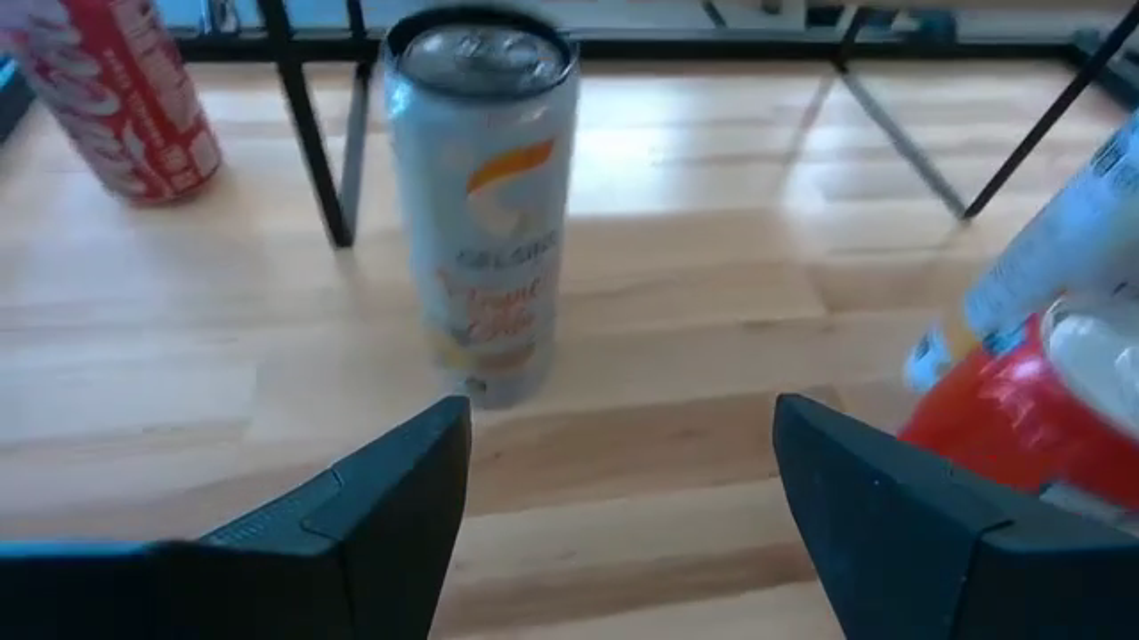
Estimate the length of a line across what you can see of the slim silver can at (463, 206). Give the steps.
Real span ≈ 5.2 cm
Edges: (403, 206), (565, 206)
Span in the image = 565 − 403 = 162 px
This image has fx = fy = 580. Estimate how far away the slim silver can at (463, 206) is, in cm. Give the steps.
Depth = focal length × real span / span in the image = 580 × 5.2 / 162 = 18.6 cm
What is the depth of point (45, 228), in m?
0.314
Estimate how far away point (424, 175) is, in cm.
16.9
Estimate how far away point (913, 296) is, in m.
0.339
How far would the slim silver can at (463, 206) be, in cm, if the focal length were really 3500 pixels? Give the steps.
Depth = focal length × real span / span in the image = 3500 × 5.2 / 162 = 112.3 cm
